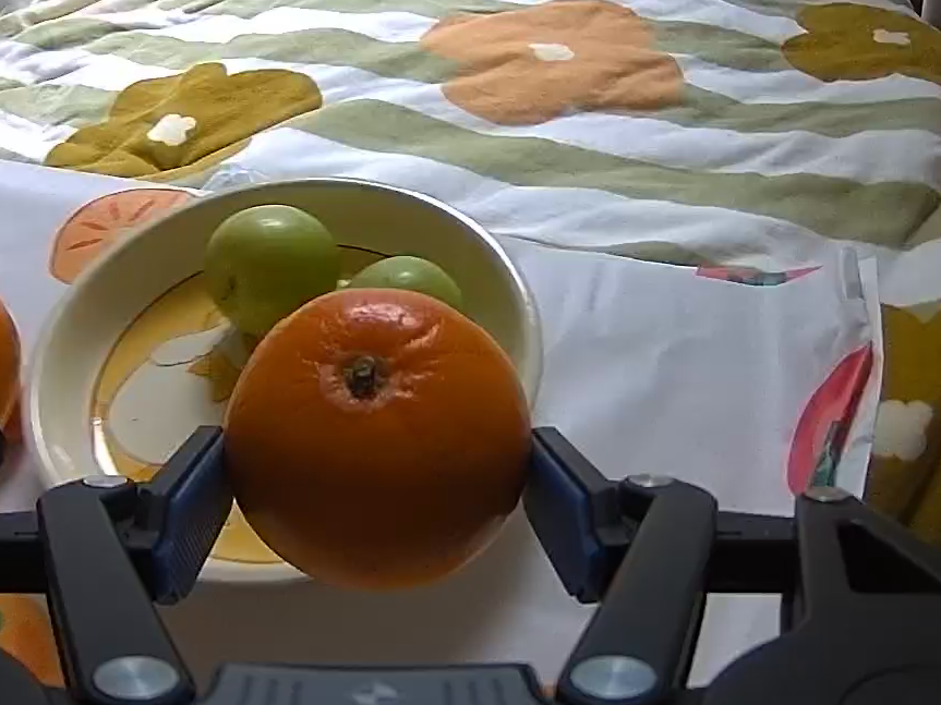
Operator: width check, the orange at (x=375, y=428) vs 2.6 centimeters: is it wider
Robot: yes
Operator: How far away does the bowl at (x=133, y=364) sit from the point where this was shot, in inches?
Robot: It's 13.5 inches away.
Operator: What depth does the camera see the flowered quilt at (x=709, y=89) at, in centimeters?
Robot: Depth: 79.2 centimeters.
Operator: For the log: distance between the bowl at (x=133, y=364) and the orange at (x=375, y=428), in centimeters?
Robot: My estimate is 24.9 centimeters.
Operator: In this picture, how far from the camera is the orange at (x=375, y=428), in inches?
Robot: The orange at (x=375, y=428) sits about 4.7 inches away.
